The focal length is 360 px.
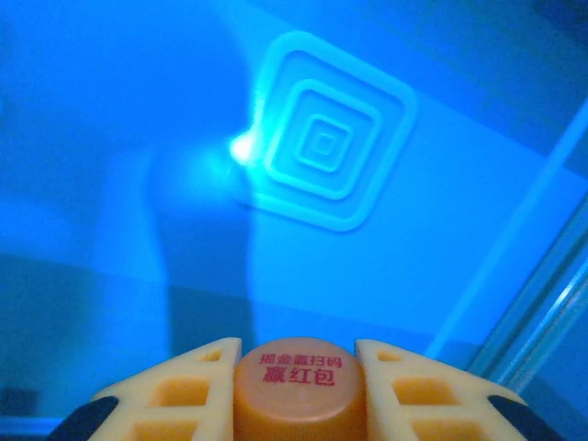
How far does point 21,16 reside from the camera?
0.178 m

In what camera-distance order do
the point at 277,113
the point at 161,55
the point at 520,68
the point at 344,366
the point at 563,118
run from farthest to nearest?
the point at 563,118
the point at 520,68
the point at 277,113
the point at 161,55
the point at 344,366

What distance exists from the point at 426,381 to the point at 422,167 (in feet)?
0.757

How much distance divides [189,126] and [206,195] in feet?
0.150

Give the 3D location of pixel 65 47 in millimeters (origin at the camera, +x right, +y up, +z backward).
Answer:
(-121, 93, -188)

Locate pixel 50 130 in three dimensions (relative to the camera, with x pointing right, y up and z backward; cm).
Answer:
(-13.9, 5.3, -20.1)

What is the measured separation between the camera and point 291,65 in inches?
8.65

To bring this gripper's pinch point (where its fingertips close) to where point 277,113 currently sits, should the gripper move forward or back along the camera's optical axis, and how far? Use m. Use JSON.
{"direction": "forward", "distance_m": 0.136}

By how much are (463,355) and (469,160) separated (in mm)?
218

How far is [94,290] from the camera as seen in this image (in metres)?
0.247

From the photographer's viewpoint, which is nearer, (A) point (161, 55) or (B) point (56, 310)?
(A) point (161, 55)

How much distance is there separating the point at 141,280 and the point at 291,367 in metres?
0.210

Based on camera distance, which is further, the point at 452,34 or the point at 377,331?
the point at 377,331

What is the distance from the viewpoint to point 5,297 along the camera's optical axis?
23.3cm

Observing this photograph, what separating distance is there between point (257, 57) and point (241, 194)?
0.087m

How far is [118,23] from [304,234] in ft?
0.570

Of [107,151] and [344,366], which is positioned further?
[107,151]

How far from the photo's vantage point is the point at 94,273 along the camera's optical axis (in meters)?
0.242

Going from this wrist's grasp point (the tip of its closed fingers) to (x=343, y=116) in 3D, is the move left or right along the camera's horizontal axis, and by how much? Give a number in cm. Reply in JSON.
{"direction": "right", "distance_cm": 3.1}

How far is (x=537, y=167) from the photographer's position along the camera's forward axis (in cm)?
30.0

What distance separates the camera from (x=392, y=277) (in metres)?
0.311

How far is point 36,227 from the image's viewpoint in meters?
0.221

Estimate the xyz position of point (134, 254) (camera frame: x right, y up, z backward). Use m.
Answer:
(-0.110, -0.020, -0.244)

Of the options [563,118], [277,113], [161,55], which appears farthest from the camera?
[563,118]

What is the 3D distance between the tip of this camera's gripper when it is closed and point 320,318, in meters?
0.223

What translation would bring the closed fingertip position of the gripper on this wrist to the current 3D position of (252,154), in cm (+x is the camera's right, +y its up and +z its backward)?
(-3.0, 8.0, -14.3)

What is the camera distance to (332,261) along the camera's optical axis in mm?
288
